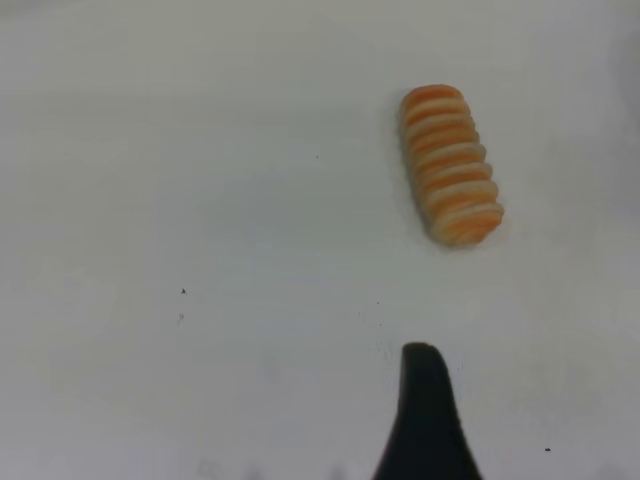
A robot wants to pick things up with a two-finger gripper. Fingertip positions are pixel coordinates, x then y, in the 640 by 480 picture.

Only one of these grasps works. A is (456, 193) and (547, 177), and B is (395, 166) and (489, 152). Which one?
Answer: B

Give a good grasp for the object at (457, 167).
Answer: [[397, 186], [495, 163]]

